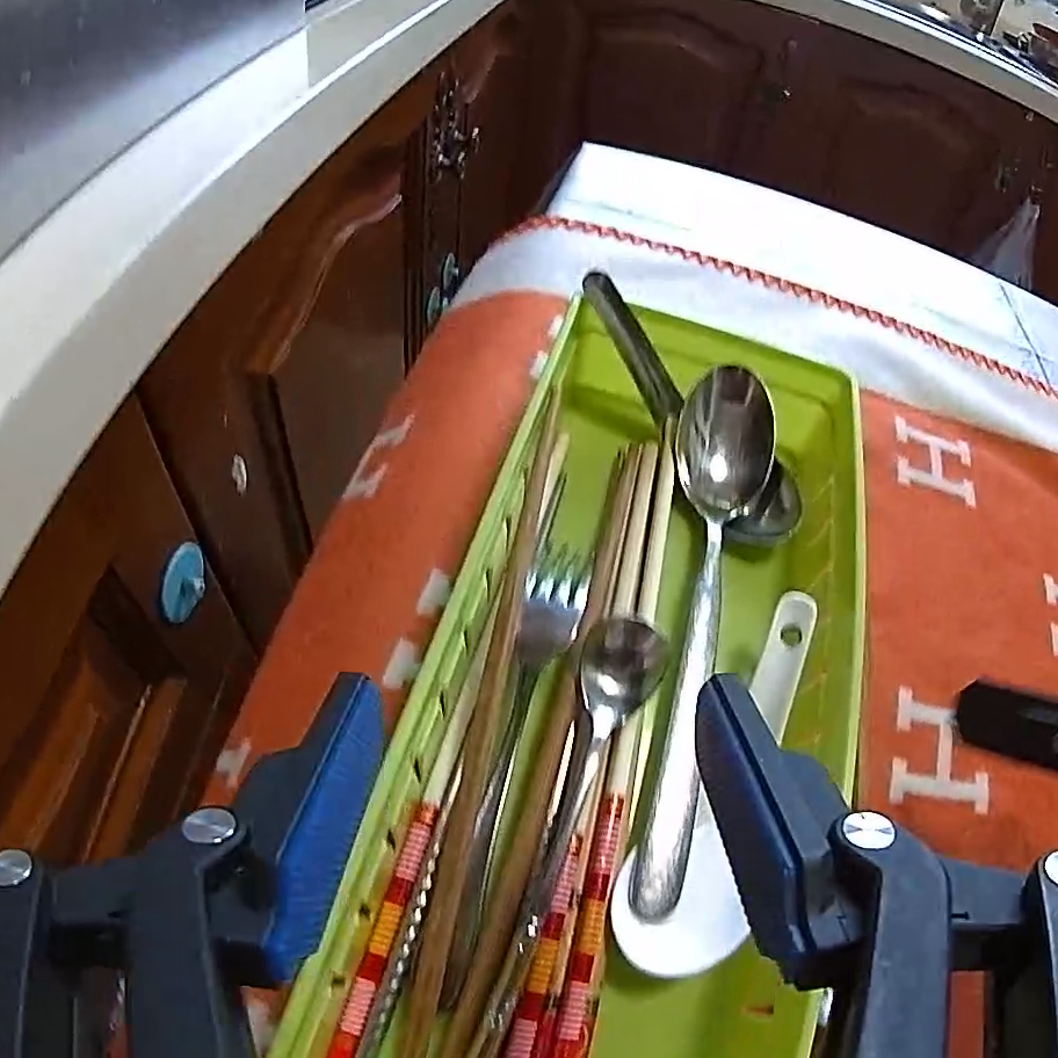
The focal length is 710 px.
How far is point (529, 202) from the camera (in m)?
1.00
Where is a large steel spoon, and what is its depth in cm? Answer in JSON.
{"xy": [719, 469], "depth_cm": 25.7}
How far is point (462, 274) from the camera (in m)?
0.73
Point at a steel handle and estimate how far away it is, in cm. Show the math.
Location: (632, 341)
Edge pixels: (590, 273), (674, 419)
Apparent span = sqrt((674 - 590)**2 + (419 - 273)**2) = 168 px
Actual span ~ 6.7 cm
Depth = focal length * actual span / apparent span = 710 * 6.7 / 168 = 28.3 cm
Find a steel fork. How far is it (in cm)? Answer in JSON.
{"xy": [545, 620], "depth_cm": 21.6}
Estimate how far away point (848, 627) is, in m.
0.20
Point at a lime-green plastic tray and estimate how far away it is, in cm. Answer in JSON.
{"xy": [835, 608], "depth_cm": 21.2}
